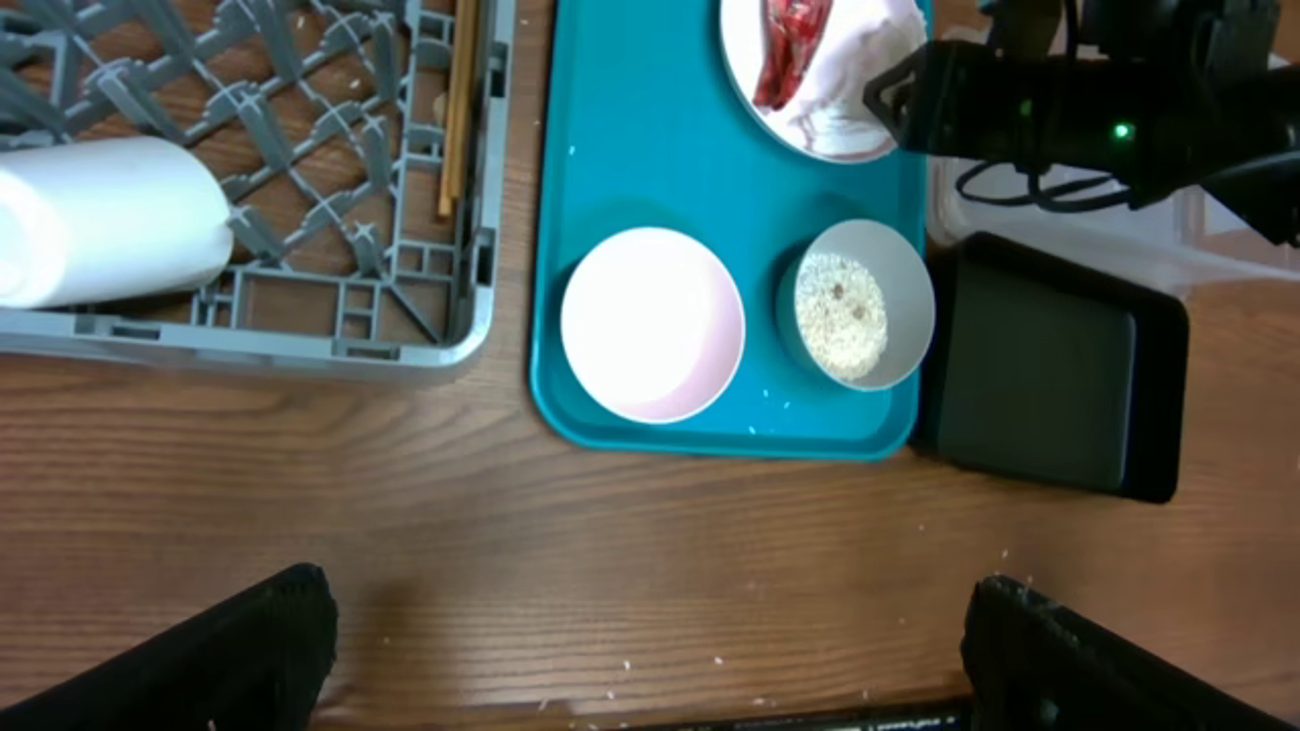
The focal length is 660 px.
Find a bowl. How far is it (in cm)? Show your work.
Location: (653, 311)
Endpoints: (653, 228), (653, 423)
Span in pixels = 423 − 228 = 195 px
Physical span ≈ 12.1 cm
Distance = focal length × physical span ÷ span in pixels = 660 × 12.1 ÷ 195 = 41.0 cm
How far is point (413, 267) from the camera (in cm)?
39.8
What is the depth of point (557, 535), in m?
0.429
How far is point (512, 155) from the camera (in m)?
0.430
